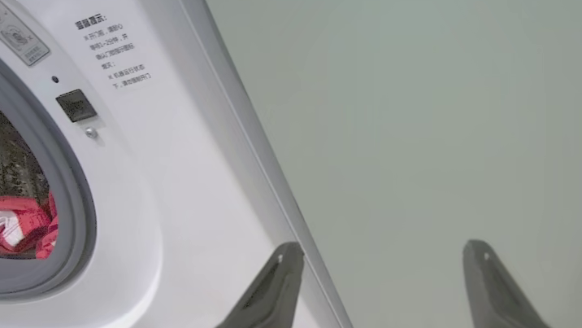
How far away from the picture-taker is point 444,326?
438mm

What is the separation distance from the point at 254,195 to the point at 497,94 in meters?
0.226

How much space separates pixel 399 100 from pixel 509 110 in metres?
0.092

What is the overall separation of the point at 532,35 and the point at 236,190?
269 millimetres

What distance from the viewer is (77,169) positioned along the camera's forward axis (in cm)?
41.4

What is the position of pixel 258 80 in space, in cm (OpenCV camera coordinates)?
(-2.3, -6.2, 33.2)

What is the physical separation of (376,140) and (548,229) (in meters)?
0.202

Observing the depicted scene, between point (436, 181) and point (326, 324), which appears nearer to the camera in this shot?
point (436, 181)

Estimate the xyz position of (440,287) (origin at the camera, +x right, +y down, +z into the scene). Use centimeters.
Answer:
(16.4, 13.7, 41.0)

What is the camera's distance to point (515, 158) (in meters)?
0.325

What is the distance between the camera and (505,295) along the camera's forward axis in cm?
7.7

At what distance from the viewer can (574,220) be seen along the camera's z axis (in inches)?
13.58

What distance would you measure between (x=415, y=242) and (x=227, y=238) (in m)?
0.185

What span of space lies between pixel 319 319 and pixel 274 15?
0.319 meters

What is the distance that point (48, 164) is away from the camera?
0.409 m

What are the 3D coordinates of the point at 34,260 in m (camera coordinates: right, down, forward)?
(-0.316, 0.123, 0.557)

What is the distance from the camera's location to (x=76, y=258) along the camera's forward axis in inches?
18.36

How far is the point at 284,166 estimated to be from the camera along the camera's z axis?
1.196ft

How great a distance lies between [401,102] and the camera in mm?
320

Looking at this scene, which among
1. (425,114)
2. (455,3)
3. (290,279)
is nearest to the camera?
(290,279)

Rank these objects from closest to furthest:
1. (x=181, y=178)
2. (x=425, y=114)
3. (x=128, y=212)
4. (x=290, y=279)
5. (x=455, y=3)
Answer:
(x=290, y=279) → (x=455, y=3) → (x=425, y=114) → (x=181, y=178) → (x=128, y=212)

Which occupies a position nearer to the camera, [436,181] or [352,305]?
[436,181]

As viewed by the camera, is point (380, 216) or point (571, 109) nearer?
point (571, 109)
